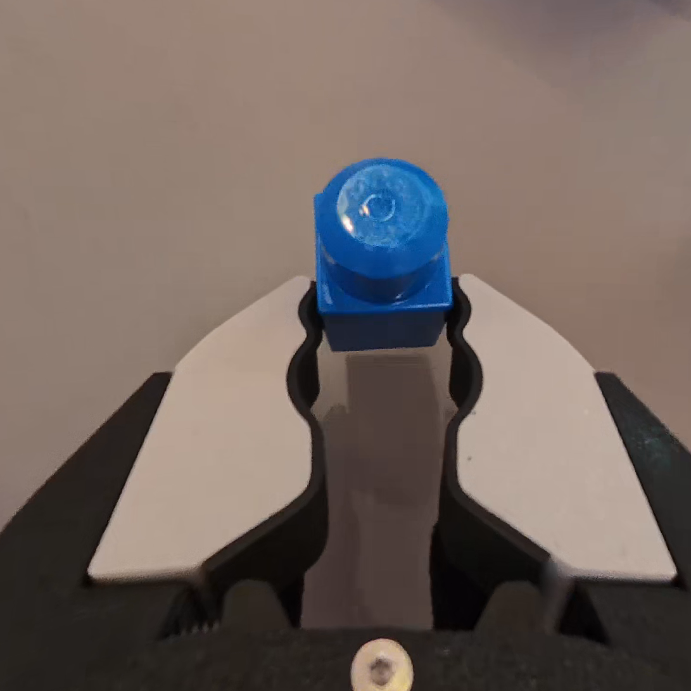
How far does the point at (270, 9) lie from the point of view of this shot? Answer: Depth: 24 cm.
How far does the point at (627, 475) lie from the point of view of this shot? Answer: Depth: 7 cm.
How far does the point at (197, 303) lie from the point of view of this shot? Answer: Depth: 20 cm.
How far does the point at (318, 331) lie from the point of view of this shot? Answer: Depth: 13 cm.
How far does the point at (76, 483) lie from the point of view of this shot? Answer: Depth: 8 cm.
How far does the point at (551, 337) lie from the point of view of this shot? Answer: Depth: 10 cm.
